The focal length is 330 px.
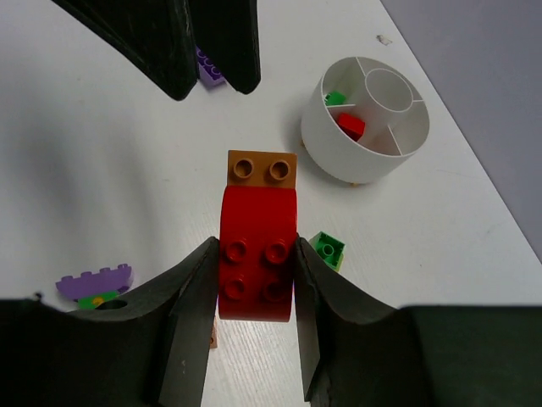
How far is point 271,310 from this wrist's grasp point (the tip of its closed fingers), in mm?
29

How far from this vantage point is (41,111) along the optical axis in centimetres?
37.8

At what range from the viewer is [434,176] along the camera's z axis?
51.2 centimetres

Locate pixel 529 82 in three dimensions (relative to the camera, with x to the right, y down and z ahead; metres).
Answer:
(0.365, -0.177, 0.463)

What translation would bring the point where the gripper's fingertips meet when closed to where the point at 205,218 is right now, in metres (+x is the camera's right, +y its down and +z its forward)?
(-0.070, -0.005, 0.235)

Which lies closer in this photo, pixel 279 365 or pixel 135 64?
pixel 135 64

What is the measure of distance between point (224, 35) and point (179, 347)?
0.523 ft

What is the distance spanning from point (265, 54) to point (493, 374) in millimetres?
542

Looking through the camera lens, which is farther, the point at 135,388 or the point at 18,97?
the point at 18,97

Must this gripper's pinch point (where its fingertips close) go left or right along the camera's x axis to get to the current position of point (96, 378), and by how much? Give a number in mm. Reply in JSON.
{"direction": "left", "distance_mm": 21}

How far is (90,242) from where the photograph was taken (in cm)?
34.0

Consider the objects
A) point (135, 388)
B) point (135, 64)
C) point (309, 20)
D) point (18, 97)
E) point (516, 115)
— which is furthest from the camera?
point (309, 20)

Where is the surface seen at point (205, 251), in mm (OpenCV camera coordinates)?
(-25, 16, 124)

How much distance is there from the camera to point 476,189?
1.728 ft

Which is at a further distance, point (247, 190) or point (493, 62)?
point (493, 62)

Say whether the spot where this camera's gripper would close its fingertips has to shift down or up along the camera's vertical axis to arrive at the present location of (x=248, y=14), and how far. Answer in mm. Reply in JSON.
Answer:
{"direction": "up", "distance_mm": 116}

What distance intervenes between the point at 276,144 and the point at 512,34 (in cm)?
37.2

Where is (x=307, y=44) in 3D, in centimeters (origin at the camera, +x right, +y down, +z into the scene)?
(6.0, -27.0, 54.4)

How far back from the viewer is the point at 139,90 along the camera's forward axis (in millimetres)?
424

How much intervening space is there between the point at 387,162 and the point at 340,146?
58mm

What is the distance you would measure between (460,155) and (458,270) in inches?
7.99

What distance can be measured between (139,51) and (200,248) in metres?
0.078

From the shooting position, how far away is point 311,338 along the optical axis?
0.082 metres

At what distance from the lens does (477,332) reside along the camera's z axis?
0.033 meters

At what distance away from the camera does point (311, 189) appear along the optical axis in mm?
439

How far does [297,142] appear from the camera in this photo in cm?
46.2

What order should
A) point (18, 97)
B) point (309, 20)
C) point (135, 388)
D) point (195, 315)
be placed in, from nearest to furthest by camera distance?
point (135, 388), point (195, 315), point (18, 97), point (309, 20)
